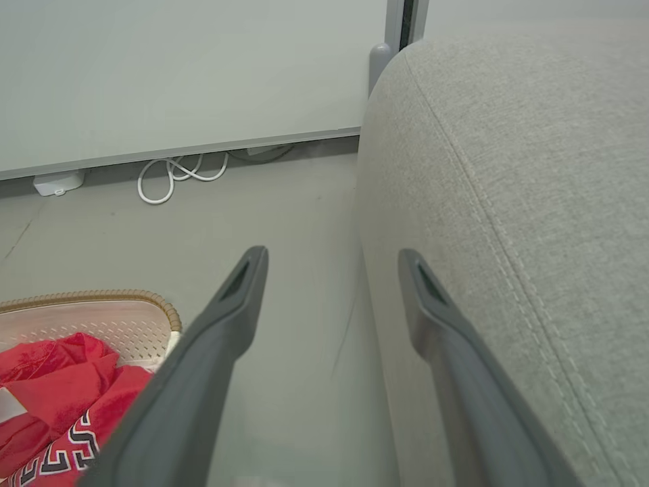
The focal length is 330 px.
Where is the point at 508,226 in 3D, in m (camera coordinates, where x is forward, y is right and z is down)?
(0.162, 0.093, -0.009)

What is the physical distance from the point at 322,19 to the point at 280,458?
0.651m

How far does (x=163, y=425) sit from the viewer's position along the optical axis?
0.057 metres

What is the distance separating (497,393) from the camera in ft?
0.196

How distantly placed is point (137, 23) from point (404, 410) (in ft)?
2.126

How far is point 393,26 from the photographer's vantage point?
0.561 m

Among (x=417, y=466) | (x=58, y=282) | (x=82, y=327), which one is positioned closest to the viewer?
(x=417, y=466)

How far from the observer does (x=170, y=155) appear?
0.700 m

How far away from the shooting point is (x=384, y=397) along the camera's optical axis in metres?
0.432

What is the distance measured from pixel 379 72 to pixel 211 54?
30.1cm

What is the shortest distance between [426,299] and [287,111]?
648 millimetres

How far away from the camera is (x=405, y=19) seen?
1.854 ft

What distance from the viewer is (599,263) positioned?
133mm

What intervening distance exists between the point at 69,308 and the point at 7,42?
0.463m

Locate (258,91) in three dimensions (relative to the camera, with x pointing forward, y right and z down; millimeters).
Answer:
(619, -124, -286)

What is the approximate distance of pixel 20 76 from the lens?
544 millimetres

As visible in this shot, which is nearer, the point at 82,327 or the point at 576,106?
the point at 576,106

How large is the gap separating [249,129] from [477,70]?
1.696ft

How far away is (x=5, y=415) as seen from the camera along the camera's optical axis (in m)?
0.313

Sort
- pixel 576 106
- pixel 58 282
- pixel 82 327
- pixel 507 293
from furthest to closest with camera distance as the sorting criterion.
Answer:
1. pixel 58 282
2. pixel 82 327
3. pixel 576 106
4. pixel 507 293

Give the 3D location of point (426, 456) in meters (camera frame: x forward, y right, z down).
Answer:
(0.195, 0.062, 0.129)

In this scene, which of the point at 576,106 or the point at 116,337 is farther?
the point at 116,337

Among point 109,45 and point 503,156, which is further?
point 109,45
